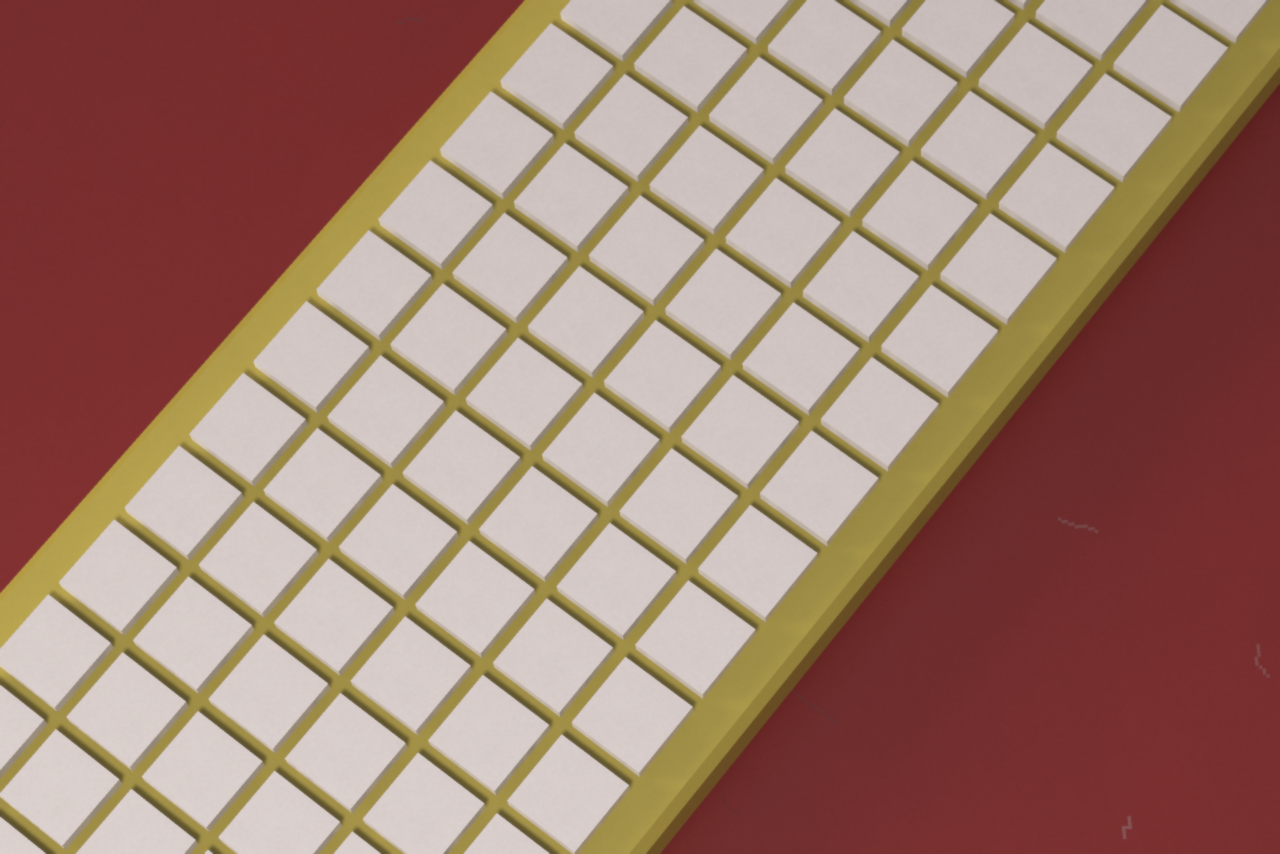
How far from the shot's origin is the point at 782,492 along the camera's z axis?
2.263ft

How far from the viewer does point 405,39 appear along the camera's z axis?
749 millimetres

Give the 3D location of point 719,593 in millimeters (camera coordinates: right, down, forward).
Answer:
(15, 31, 686)

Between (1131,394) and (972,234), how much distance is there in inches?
1.74

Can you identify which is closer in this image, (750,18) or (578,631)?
(578,631)

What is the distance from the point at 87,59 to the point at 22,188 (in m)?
0.031

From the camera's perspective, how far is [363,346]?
70.6cm

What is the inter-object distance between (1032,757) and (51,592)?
0.620ft

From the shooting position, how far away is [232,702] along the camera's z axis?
26.80 inches

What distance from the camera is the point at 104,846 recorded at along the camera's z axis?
67.2cm

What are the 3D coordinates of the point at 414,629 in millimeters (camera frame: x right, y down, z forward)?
(-42, 38, 684)

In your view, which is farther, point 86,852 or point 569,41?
point 569,41

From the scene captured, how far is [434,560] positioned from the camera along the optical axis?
0.690 m

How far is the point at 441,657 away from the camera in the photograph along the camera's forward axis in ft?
2.236

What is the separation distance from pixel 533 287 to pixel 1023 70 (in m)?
0.106

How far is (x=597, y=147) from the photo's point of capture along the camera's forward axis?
0.719 m

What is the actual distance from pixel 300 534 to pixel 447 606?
33mm

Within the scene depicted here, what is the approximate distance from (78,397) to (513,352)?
0.090 meters

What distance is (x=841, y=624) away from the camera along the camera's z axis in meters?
0.693

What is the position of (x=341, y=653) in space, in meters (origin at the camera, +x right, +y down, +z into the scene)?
(-0.056, 0.043, 0.683)
